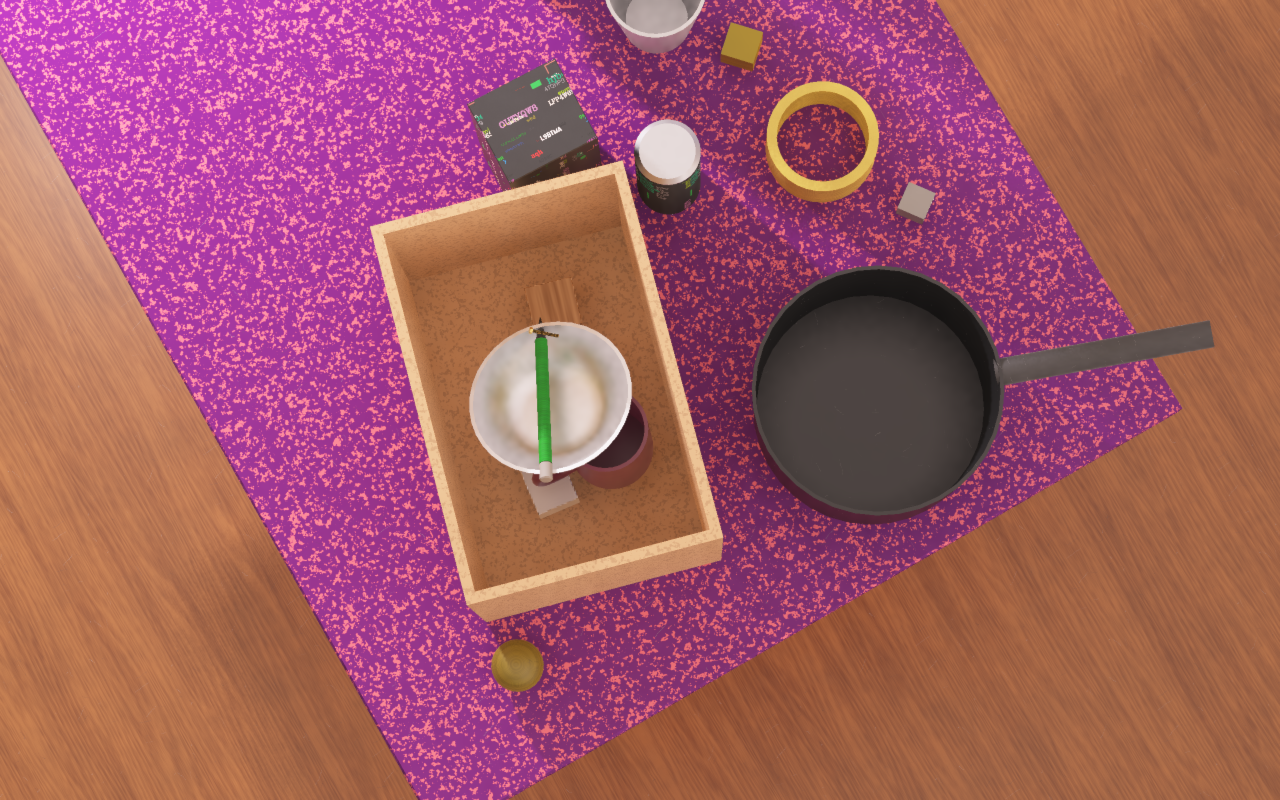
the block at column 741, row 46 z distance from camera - 2.59 metres
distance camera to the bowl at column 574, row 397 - 2.48 metres
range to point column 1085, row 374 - 2.58 metres
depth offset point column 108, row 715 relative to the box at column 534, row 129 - 0.90 metres
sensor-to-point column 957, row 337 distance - 2.58 metres
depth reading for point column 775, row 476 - 2.57 metres
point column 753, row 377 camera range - 2.47 metres
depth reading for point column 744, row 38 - 2.59 metres
